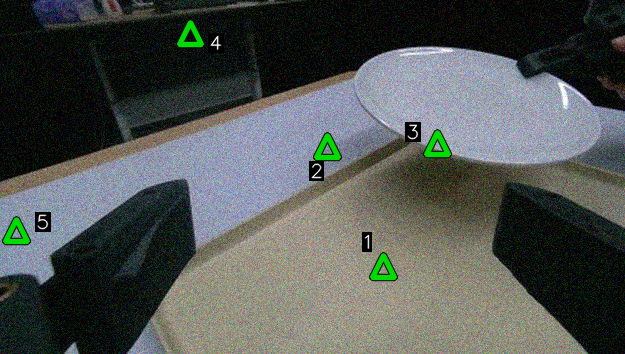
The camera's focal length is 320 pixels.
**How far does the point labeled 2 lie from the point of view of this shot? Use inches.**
Looks like 16.2 in.

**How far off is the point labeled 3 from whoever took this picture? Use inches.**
Depth: 9.4 in.

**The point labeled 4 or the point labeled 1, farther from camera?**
That's the point labeled 4.

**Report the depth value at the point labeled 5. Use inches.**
Roughly 11.5 in.

